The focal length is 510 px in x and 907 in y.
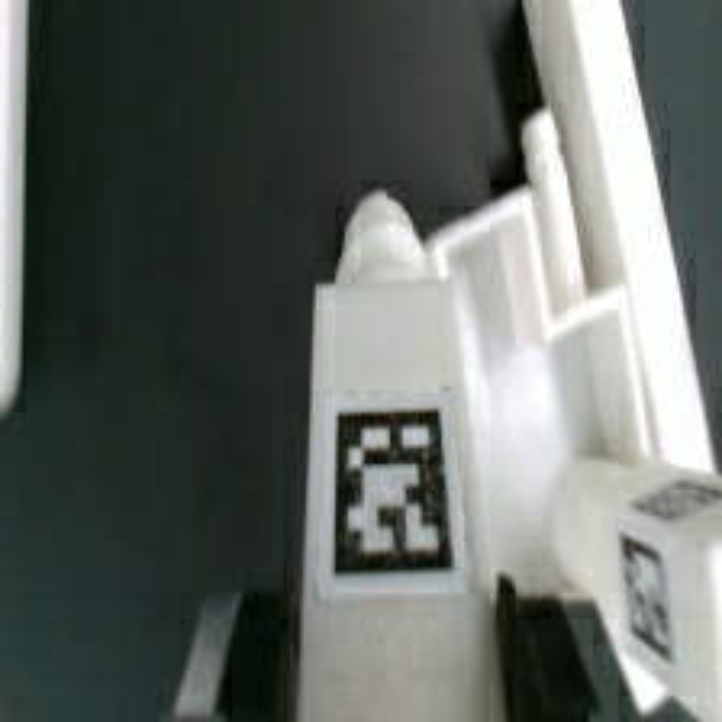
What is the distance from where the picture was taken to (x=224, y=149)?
8.01 inches

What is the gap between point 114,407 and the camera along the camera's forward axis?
0.641 feet

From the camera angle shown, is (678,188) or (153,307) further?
(678,188)

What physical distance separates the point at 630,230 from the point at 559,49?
0.052m

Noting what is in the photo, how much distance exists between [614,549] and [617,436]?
0.040m

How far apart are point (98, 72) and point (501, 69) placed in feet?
0.537

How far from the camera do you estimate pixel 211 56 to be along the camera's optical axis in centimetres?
20.4

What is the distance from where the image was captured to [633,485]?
0.187 meters

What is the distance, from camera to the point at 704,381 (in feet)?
0.757

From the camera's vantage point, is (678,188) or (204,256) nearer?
(204,256)

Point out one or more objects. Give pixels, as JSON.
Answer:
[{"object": "leg", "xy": [391, 388]}]

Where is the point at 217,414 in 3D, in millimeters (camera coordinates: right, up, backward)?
(-58, -13, -200)

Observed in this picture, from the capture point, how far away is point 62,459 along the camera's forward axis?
192mm

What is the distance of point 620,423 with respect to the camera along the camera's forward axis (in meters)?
0.211

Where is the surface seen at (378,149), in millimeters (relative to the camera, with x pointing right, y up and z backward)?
(5, 48, -212)

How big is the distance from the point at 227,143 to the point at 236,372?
0.169ft

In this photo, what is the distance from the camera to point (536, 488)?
0.218m
